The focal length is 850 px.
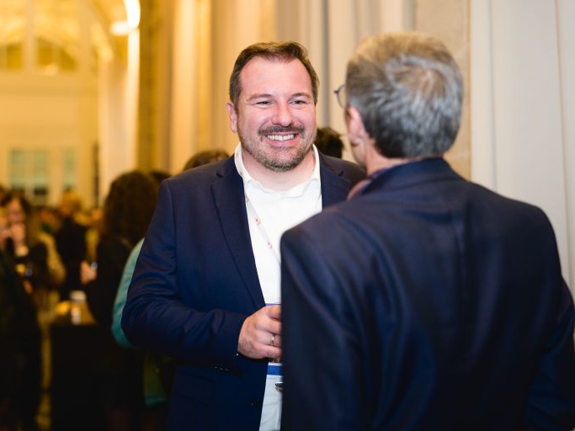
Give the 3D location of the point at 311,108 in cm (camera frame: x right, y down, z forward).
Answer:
(6, -29, 227)

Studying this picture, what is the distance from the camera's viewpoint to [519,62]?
250 centimetres

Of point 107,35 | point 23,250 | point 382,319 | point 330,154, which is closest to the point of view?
point 382,319

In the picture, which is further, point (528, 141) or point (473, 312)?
point (528, 141)

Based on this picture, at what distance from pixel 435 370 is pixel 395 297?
0.48 feet

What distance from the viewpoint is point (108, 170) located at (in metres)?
14.5

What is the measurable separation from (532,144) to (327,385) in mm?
1345

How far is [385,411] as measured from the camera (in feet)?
4.83

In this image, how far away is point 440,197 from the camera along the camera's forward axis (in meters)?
1.49

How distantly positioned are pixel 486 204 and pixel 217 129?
5.64 metres

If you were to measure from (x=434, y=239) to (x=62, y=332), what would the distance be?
179 inches

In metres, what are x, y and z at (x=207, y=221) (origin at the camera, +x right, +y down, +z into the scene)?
(-0.21, 0.02, 2.22)

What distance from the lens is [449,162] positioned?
9.81 feet

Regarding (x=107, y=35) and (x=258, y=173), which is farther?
(x=107, y=35)

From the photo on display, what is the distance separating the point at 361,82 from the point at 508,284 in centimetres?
44

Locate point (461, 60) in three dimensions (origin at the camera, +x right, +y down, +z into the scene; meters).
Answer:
(0.60, -0.53, 2.91)

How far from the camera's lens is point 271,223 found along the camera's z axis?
7.38 feet

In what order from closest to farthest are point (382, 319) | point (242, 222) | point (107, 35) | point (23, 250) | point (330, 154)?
point (382, 319), point (242, 222), point (330, 154), point (23, 250), point (107, 35)

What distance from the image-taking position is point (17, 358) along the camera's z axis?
4860mm

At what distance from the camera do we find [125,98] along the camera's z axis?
14289 millimetres

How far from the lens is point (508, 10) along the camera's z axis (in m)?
2.52

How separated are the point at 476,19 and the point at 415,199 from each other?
133cm

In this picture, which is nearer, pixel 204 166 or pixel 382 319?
pixel 382 319
